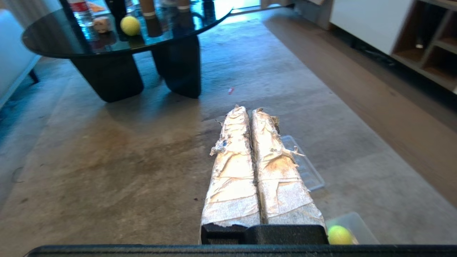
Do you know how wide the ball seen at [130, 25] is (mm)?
The real-world width of the ball seen at [130, 25] is close to 68mm.
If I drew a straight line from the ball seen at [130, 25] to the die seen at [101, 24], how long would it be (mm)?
The distance from the ball seen at [130, 25] to the die seen at [101, 24] is 157mm.
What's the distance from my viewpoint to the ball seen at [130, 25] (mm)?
The depth at the ball seen at [130, 25] is 826mm.
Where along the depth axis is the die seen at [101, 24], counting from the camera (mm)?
The die seen at [101, 24] appears at a camera distance of 891mm.
